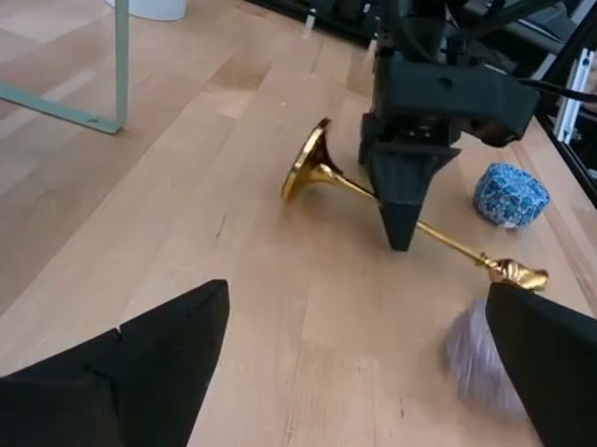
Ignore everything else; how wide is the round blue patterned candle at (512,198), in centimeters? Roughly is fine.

Somewhere near 6 centimeters.

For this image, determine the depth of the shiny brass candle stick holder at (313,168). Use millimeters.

I'd say 301 millimeters.

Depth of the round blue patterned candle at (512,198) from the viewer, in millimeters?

Roughly 364 millimeters from the viewpoint.

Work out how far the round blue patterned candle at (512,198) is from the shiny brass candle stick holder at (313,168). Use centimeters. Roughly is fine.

About 19 centimeters.

